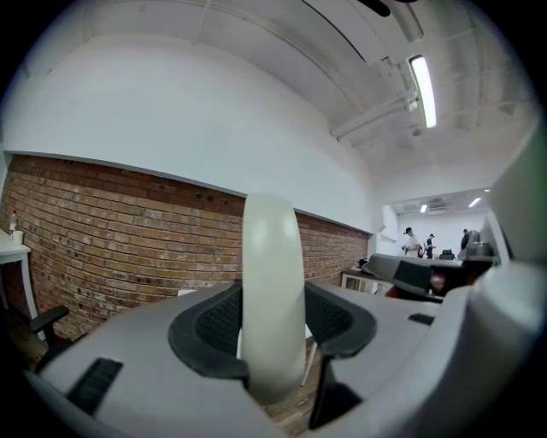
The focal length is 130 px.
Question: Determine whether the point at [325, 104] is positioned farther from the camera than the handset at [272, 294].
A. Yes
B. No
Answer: A

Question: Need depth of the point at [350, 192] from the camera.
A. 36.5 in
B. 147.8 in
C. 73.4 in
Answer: C

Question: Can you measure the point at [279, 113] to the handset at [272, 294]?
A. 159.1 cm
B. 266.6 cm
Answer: A

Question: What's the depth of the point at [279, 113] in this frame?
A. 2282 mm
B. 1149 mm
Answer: B

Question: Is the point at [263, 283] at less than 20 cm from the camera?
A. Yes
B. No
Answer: A

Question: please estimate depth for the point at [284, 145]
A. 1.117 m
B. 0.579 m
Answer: A

